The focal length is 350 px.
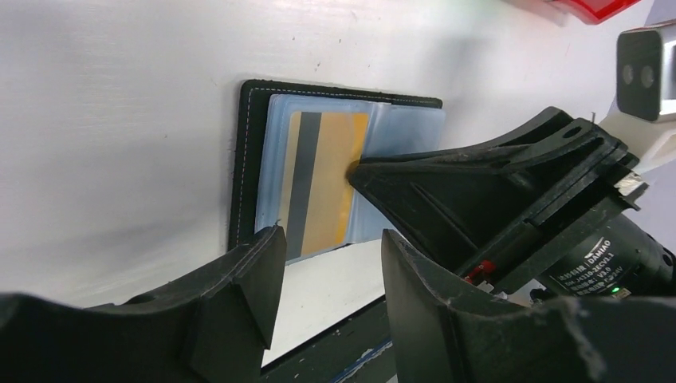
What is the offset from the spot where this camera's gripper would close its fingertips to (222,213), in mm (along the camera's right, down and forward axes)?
(-54, -8, 18)

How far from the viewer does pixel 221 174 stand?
160 millimetres

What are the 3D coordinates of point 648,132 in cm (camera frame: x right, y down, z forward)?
(15.0, -3.1, 16.8)

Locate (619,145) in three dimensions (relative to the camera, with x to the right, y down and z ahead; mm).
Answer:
(123, -22, 152)

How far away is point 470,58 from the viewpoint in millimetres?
260

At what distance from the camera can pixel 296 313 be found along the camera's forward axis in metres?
0.24

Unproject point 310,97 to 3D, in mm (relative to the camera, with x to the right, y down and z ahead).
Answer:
(-16, -48, 169)

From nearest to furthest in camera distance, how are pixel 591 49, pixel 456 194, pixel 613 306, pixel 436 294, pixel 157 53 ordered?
pixel 613 306 < pixel 436 294 < pixel 157 53 < pixel 456 194 < pixel 591 49

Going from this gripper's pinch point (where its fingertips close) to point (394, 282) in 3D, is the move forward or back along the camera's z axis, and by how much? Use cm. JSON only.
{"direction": "back", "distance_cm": 4.5}

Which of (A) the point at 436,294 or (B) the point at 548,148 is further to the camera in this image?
(B) the point at 548,148

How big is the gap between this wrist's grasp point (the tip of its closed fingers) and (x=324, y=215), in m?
0.06

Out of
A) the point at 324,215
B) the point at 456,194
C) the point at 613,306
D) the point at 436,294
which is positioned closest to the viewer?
the point at 613,306

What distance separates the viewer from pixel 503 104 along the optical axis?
323 mm

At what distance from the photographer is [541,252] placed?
16.5 cm

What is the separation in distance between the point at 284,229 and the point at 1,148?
0.12 m

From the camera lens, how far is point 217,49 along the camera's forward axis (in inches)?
5.41

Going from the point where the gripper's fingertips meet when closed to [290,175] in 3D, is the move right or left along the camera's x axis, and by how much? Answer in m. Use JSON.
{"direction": "left", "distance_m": 0.022}

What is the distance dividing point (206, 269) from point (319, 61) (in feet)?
0.39

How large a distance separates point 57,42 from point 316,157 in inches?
4.39

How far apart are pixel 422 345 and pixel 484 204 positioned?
0.424ft

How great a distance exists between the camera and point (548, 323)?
1.27 inches

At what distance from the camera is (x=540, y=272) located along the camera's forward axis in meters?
0.17

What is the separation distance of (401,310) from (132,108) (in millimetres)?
117

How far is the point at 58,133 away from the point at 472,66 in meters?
0.26

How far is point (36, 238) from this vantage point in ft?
0.40

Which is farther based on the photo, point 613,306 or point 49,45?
point 49,45

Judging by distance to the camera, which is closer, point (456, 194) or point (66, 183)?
point (66, 183)
